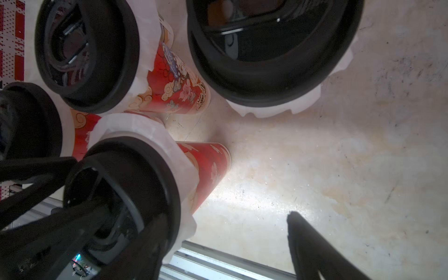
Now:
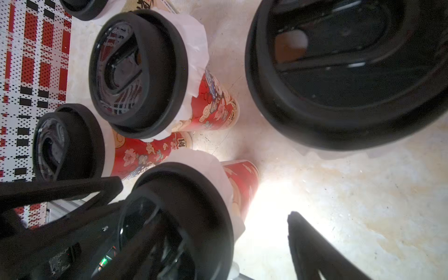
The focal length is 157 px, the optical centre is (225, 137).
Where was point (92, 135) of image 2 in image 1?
[45, 114]
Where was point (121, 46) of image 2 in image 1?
[66, 17]
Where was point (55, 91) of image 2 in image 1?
[10, 80]
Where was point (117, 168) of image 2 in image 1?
[79, 149]
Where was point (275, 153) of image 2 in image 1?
[244, 134]
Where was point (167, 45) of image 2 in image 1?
[115, 16]
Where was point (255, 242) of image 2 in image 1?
[228, 219]
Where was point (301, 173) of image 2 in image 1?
[267, 151]
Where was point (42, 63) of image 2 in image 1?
out of view
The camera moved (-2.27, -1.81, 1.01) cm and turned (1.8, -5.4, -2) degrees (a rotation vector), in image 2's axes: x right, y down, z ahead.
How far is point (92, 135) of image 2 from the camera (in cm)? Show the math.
Match in image 1: (45, 114)
Lens distortion: small
Corrected for the turn = (45, 114) rotated by (-1.8, 5.4, 2) degrees = (77, 116)
Shift in y = 116 - 135 = -19 px
Pixels from centre = 116 - 137 = -21 px
Depth = (focal length * move down - pixels from centre * move ahead) / shift = (157 * (-1.81) - (-21) * 1.01) / (-19) = (-284.17 - (-21.21)) / (-19) = -262.96 / (-19) = 13.8 cm
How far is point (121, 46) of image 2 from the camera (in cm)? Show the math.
Match in image 1: (66, 17)
Lens distortion: small, but non-square pixels can throw off triangulation
Estimated depth: about 11.1 cm
